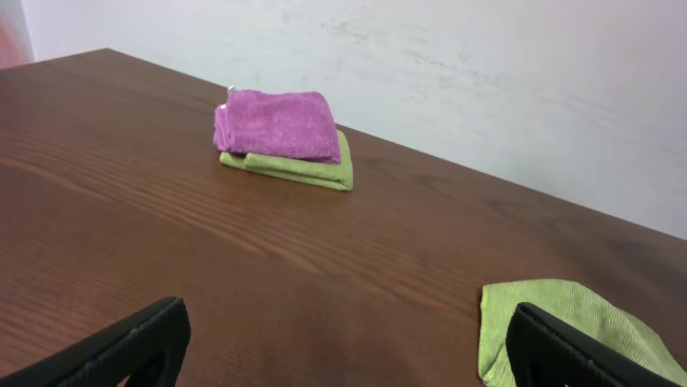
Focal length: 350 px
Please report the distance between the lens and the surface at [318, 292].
~310 millimeters
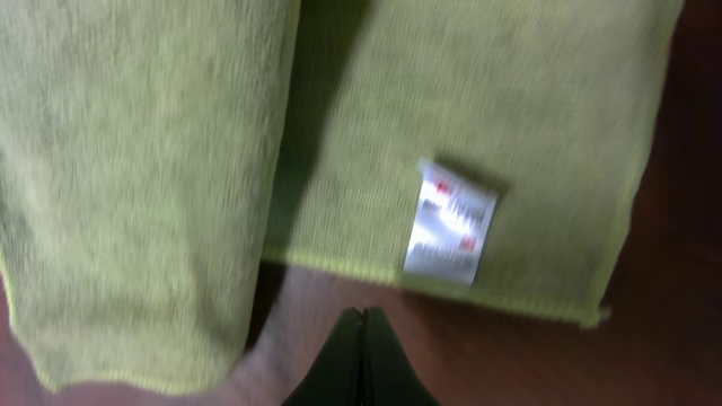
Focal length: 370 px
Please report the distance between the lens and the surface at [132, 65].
~97 millimeters
